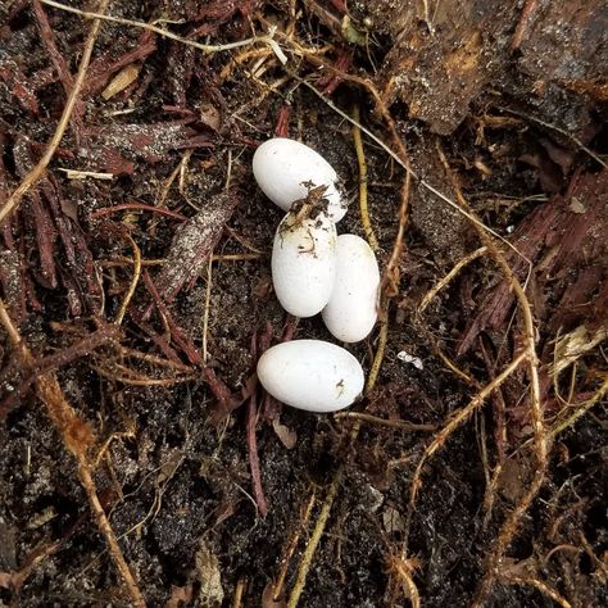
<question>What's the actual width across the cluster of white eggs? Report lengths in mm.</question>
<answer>19 mm.</answer>
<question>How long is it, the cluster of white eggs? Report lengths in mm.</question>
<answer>49 mm.</answer>
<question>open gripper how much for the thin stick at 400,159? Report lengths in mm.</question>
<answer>1 mm.</answer>
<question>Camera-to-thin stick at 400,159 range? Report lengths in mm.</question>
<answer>202 mm.</answer>
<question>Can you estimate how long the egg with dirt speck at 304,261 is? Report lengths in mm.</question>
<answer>21 mm.</answer>
